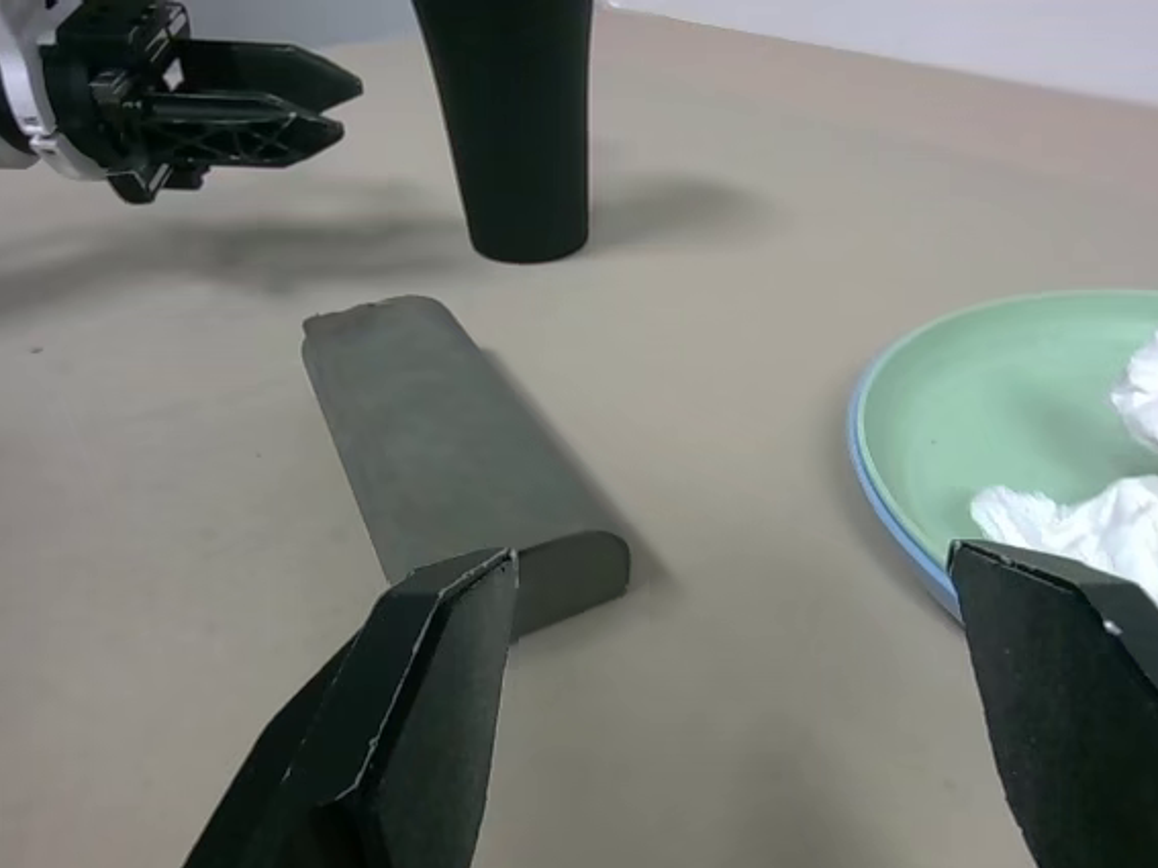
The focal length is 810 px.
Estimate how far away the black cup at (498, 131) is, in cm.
31.5
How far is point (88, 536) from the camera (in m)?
0.224
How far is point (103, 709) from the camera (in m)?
0.183
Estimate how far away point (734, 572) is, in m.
0.211
